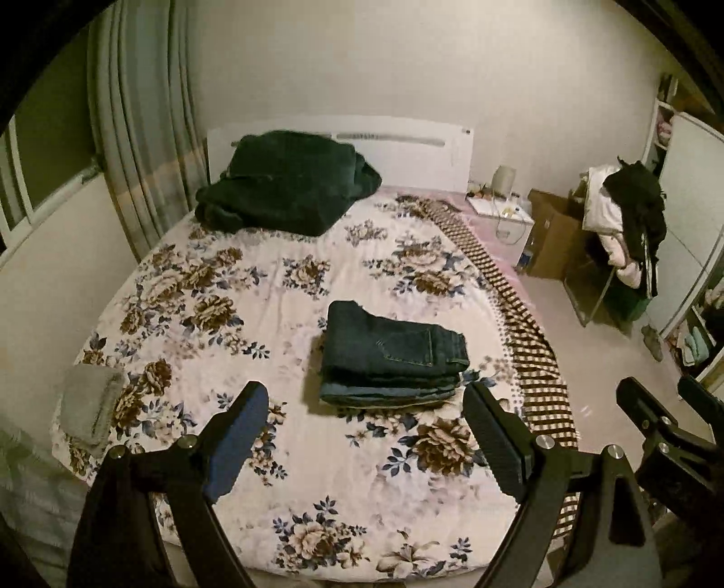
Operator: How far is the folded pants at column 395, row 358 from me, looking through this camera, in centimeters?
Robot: around 59 cm
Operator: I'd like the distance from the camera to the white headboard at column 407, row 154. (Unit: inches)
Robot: around 61 in
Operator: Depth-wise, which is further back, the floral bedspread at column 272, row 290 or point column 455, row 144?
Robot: point column 455, row 144
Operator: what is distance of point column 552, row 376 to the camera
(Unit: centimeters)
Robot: around 69 cm
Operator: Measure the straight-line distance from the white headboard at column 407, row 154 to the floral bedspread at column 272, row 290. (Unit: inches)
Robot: around 50 in
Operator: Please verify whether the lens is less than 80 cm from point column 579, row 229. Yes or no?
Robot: no
